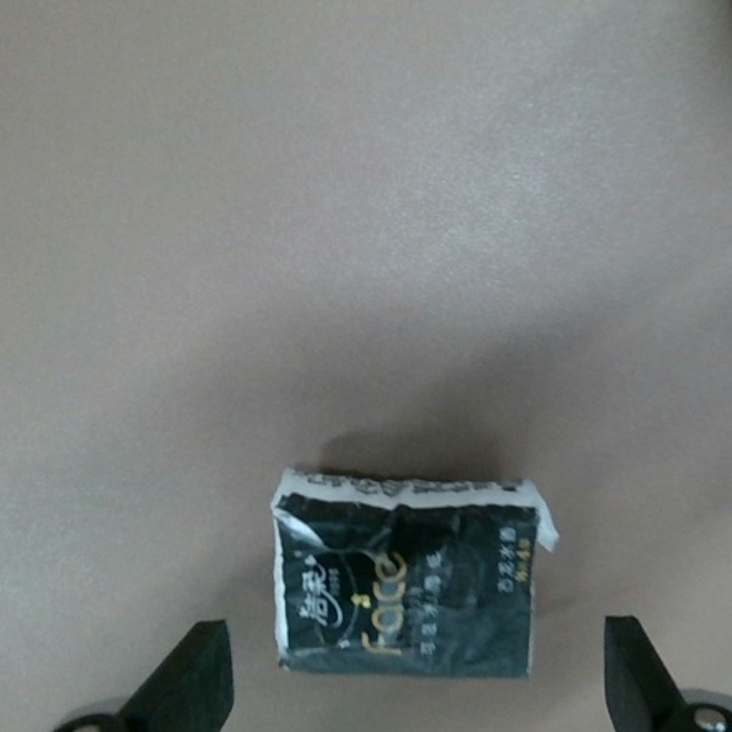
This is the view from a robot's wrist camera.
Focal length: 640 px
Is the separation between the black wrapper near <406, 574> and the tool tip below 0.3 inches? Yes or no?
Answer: no
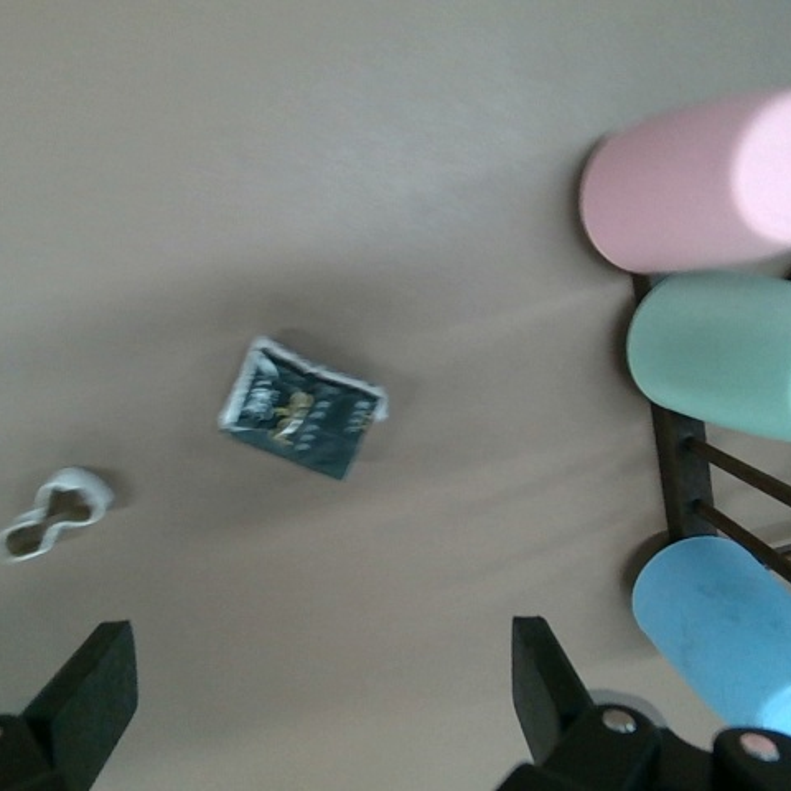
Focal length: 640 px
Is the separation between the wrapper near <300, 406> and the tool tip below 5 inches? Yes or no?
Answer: no
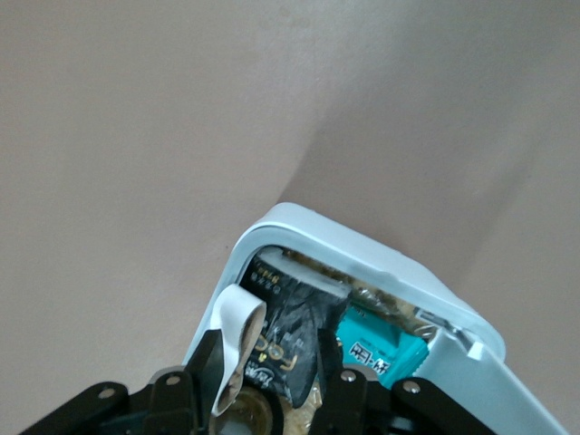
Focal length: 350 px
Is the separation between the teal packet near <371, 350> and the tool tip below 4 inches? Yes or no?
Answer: yes
